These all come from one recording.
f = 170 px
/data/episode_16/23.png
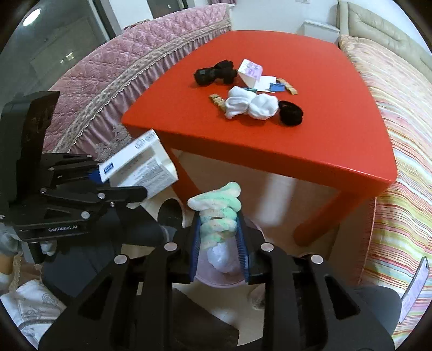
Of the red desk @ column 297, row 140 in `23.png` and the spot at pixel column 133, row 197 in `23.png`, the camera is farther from the red desk @ column 297, row 140 in `23.png`.
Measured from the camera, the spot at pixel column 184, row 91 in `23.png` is 30.0 cm away.
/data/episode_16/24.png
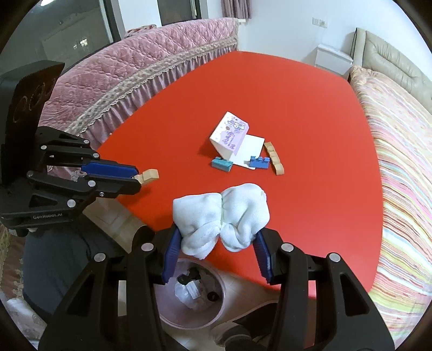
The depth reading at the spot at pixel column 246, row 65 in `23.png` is 24.8 cm.
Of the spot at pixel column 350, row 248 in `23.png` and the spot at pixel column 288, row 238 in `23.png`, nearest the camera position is the spot at pixel column 350, row 248 in `23.png`.
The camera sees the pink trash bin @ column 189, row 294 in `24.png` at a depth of 47.0 cm.
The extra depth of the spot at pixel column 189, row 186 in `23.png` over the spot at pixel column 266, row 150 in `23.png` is 37.7 cm.
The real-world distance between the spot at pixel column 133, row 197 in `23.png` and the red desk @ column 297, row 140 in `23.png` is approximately 19.7 cm.
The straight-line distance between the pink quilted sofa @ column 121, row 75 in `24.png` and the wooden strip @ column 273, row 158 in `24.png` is 42.8 cm.
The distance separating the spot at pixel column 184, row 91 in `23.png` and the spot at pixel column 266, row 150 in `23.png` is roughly 21.5 cm.
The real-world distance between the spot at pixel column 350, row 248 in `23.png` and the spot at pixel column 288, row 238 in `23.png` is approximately 27.9 cm.
